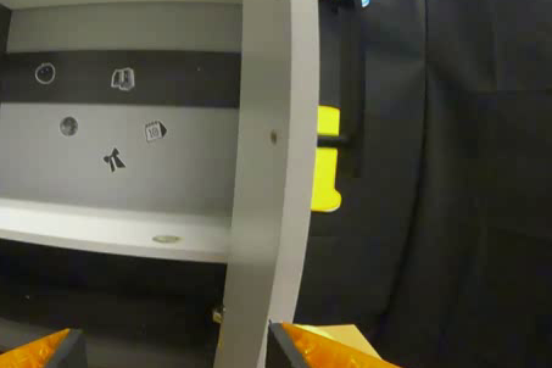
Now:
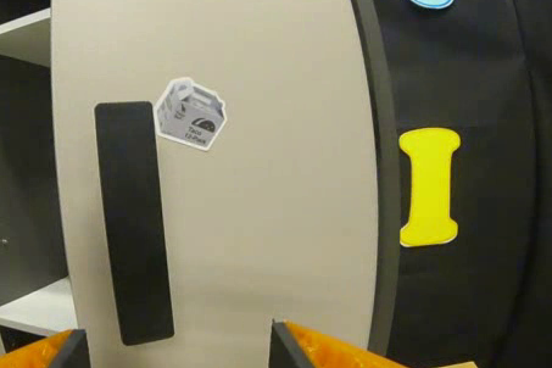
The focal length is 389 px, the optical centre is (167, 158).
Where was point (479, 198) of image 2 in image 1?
[367, 176]
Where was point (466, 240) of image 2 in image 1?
[349, 211]
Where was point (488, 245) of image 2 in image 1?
[371, 219]
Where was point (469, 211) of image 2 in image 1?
[354, 186]
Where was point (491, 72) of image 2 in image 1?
[391, 69]
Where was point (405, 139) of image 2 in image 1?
hidden
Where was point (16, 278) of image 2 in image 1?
out of view
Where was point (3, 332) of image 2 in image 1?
out of view
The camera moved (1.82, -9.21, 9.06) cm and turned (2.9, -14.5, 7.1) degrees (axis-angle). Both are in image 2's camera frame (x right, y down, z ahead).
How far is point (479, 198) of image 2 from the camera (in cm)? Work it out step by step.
Same point in image 1: (367, 176)
Lens distortion: too large to triangulate
Depth ≈ 69.9 cm
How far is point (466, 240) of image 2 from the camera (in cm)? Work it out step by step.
Same point in image 1: (349, 211)
Lens distortion: too large to triangulate
Depth ≈ 70.5 cm
